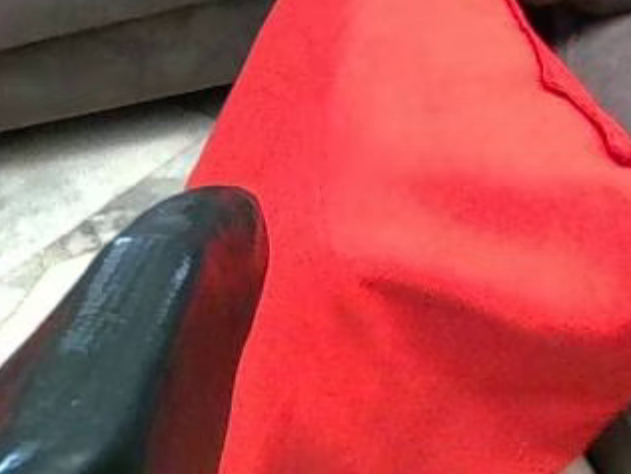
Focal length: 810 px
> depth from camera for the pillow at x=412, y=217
~26.0 cm.
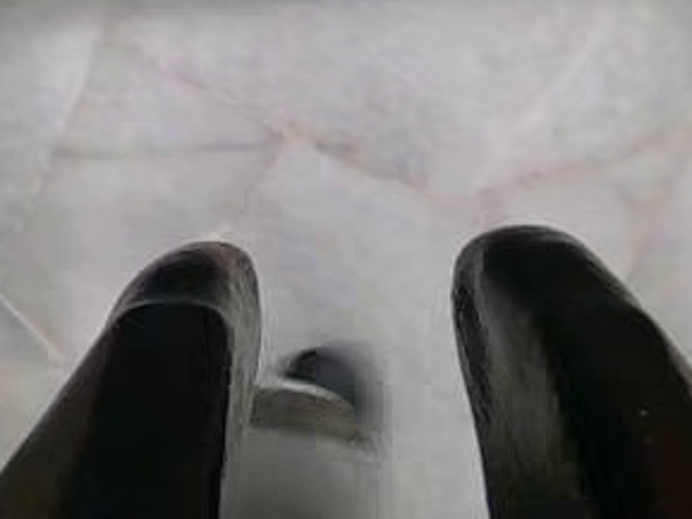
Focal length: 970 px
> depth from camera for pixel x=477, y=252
~9.8 cm.
